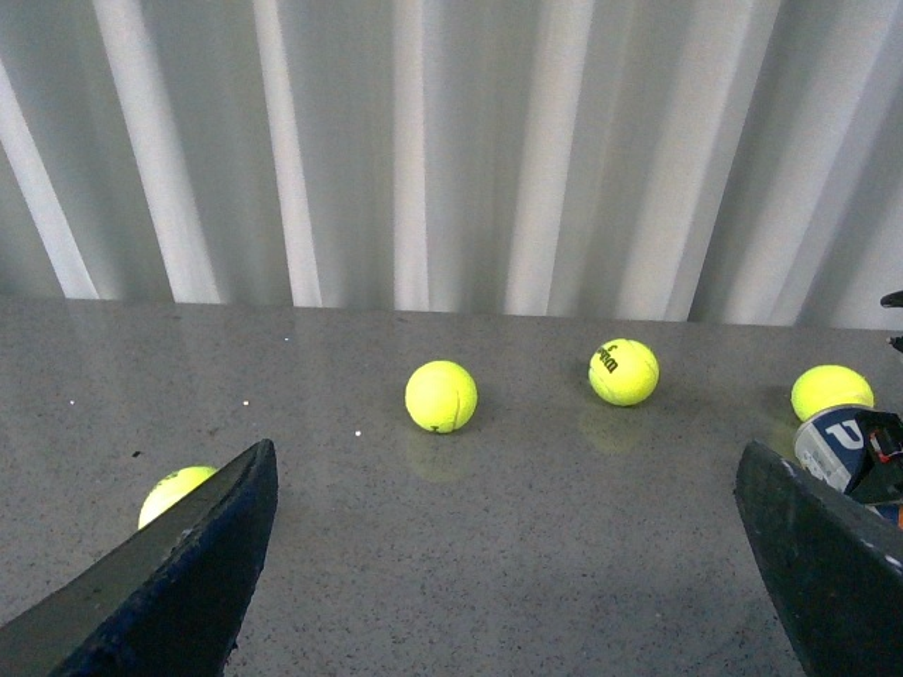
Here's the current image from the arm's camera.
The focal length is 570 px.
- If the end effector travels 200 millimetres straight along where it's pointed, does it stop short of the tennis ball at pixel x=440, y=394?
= Yep.
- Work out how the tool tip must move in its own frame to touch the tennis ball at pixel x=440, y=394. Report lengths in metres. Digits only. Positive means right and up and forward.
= (-0.017, -0.221, 0.341)
